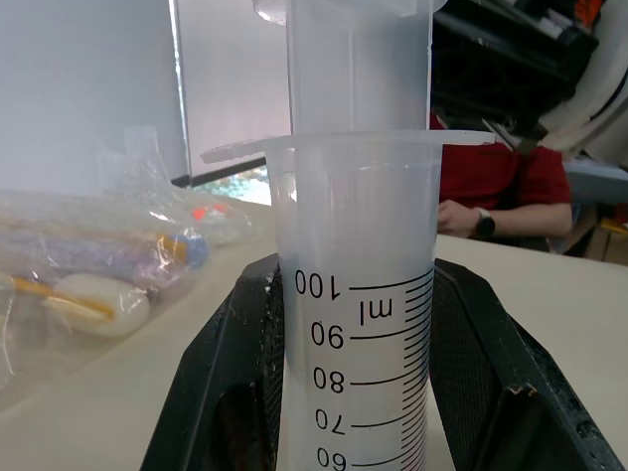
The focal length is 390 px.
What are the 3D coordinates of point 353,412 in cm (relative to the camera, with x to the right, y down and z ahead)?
(0.8, 3.7, 8.2)

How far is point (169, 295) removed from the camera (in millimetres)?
354

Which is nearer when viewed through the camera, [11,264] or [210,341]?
[210,341]

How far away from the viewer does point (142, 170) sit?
1.541 feet

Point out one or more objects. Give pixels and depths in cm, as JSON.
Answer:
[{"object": "scale-marked barrel", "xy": [359, 324], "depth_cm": 7.7}]

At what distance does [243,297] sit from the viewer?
0.074m

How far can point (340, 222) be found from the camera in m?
0.075

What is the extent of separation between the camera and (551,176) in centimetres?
88.5

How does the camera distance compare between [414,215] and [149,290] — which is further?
[149,290]

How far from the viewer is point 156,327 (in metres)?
0.358

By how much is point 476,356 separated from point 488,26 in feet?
0.252

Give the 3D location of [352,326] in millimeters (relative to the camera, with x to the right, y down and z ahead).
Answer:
(8, 18, 77)

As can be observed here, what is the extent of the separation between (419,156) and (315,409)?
0.192 ft

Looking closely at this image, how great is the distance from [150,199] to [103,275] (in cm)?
15.6

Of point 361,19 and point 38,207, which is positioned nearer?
point 361,19

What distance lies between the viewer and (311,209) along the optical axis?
0.077 m

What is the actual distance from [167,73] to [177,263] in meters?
0.649

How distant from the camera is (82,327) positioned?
285 mm
